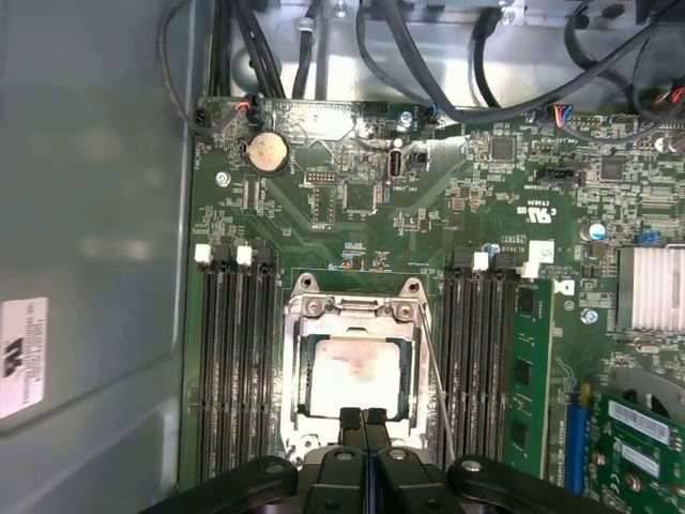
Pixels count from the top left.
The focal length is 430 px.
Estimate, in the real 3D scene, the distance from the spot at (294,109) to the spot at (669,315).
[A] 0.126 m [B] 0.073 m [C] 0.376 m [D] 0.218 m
[D]
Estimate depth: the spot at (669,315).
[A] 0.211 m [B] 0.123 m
[A]
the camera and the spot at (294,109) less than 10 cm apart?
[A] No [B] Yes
[A]
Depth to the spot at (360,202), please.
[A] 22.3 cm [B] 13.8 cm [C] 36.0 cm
[A]
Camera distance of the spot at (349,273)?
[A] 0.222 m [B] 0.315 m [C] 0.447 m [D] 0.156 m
[A]
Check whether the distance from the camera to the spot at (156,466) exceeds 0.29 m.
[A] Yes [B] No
[B]
